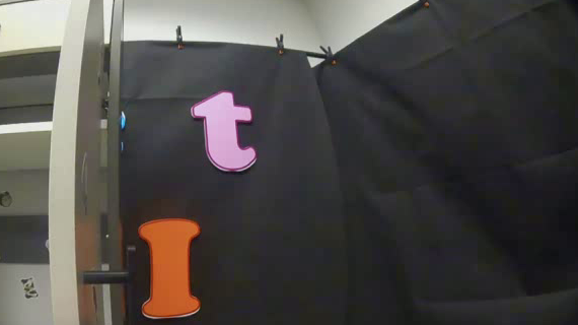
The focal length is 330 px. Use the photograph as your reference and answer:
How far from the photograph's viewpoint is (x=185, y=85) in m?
0.412

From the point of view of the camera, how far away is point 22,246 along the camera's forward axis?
0.220m

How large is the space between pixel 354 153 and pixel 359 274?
180mm

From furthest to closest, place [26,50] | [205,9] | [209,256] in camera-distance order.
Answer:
[205,9], [209,256], [26,50]

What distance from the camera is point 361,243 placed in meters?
0.420

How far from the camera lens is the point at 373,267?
40.2 cm

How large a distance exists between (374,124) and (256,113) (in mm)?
161

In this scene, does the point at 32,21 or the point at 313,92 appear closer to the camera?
the point at 32,21

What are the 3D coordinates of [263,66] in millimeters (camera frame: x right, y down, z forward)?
(-28, -162, 474)

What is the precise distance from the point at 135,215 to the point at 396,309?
0.356 m

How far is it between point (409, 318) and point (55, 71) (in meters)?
0.475

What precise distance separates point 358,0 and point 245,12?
32.4 cm

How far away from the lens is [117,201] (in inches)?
6.15

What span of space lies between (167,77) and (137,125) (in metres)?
0.093

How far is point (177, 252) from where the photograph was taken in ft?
1.135

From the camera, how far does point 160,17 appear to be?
0.724m

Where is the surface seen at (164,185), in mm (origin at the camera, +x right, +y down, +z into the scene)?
(-145, 29, 360)

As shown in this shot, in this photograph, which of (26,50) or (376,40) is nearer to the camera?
(26,50)

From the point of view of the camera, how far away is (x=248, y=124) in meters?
0.429

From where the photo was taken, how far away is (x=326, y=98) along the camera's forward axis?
19.20 inches

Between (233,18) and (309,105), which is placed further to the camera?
(233,18)

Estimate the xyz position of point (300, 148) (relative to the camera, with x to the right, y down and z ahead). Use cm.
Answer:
(1.7, -2.1, 44.4)

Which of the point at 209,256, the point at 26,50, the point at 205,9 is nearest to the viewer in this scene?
the point at 26,50
